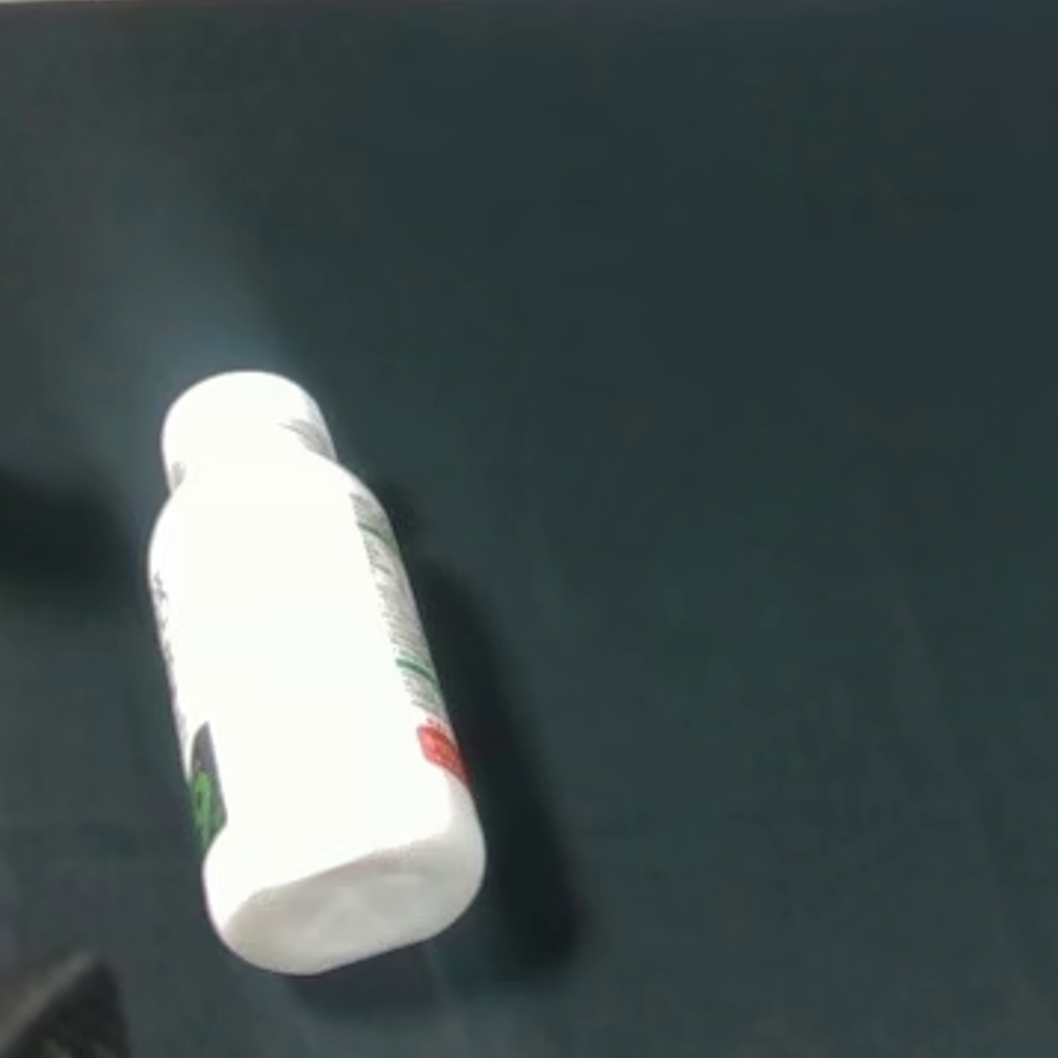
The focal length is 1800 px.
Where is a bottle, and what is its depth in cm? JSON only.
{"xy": [335, 814], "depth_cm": 37.0}
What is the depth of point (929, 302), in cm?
54.1
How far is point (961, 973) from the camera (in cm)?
39.4
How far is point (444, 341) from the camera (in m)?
0.527
